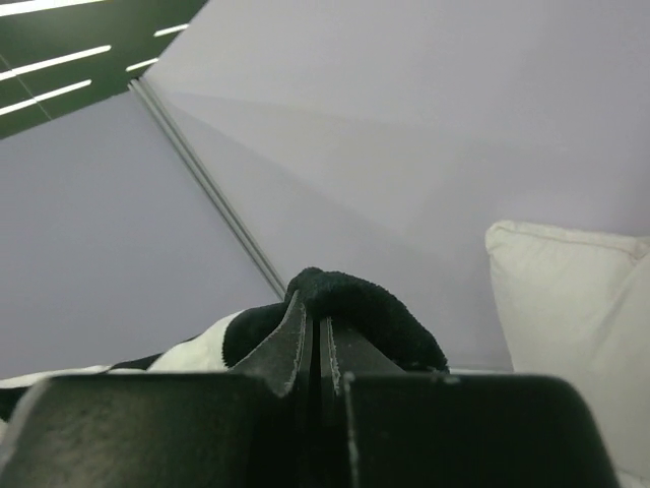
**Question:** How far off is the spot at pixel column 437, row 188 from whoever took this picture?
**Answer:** I'd estimate 71.5 centimeters.

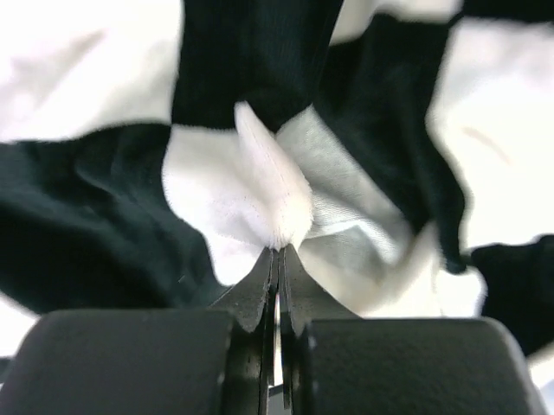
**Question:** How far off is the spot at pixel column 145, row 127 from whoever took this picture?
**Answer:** I'd estimate 17.0 centimeters.

